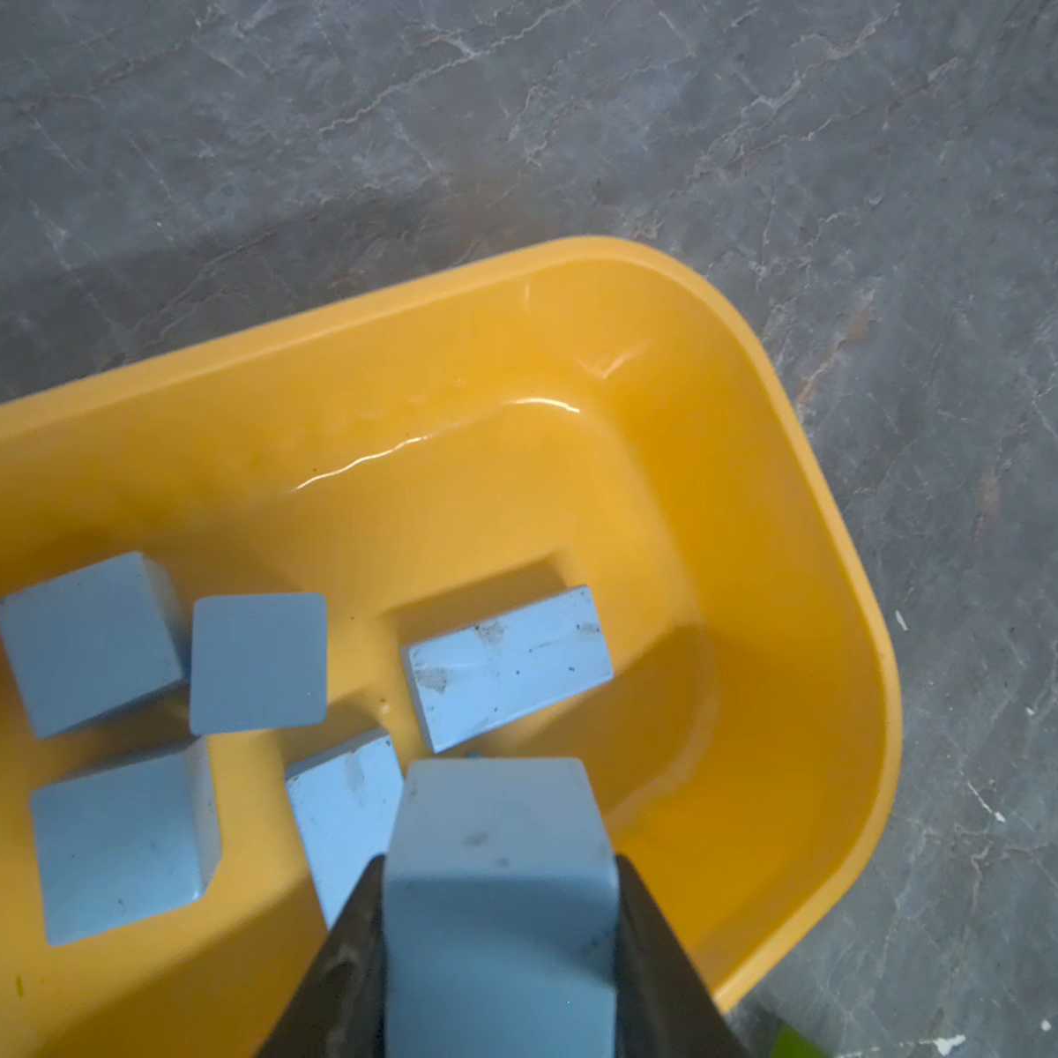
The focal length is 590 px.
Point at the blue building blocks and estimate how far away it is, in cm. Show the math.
Location: (507, 663)
Edge pixels: (416, 702), (604, 636)
Size in pixels = sqrt((604 - 416)^2 + (702 - 636)^2) = 199 px
Actual size ≈ 6.0 cm
Depth = focal length * actual size / size in pixels = 590 * 6.0 / 199 = 17.8 cm
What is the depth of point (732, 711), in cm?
19.9
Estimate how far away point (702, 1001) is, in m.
0.06
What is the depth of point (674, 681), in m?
0.21
